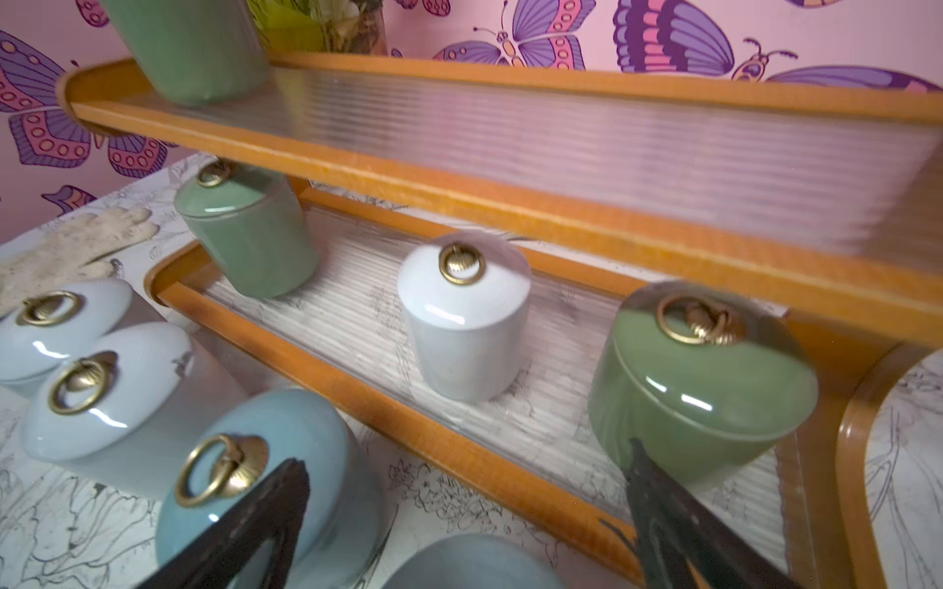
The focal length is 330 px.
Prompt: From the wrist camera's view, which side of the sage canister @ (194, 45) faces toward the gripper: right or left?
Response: right

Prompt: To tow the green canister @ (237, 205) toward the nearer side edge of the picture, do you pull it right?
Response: no

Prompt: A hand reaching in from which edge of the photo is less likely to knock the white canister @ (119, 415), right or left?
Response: right

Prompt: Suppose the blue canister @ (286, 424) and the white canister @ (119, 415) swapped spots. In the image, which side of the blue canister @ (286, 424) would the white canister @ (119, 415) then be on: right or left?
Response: right

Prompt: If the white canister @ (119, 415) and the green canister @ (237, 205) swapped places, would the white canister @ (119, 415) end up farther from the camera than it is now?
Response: yes

